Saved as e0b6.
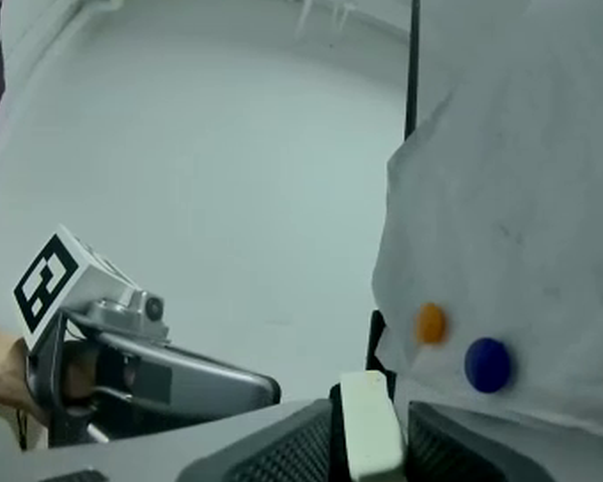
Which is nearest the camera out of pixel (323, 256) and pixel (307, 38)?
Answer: Pixel (323, 256).
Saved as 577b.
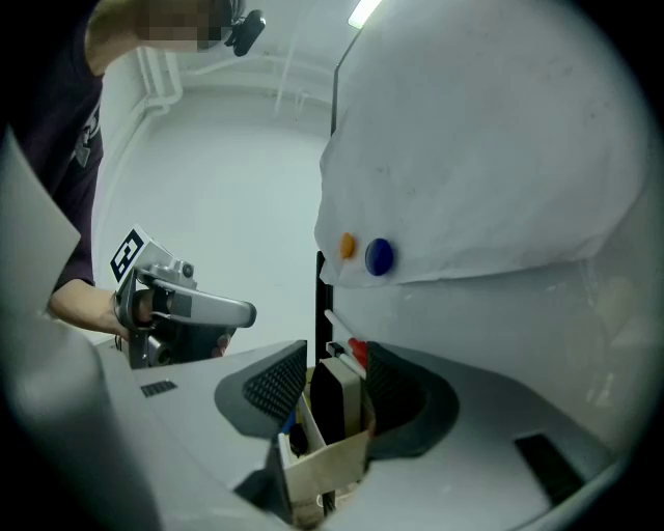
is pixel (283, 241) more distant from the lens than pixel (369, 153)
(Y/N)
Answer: Y.
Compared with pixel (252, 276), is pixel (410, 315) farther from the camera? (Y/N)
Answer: N.
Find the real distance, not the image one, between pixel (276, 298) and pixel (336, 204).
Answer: 1.25 m.
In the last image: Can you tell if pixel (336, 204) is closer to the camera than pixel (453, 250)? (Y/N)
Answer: N.
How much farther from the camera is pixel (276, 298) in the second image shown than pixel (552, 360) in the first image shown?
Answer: 1.21 m.
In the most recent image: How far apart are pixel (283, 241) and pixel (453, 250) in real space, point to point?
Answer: 1.40 m.
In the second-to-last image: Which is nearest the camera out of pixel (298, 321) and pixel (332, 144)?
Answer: Pixel (298, 321).
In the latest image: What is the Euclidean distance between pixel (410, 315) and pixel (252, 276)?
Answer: 1.35 m.
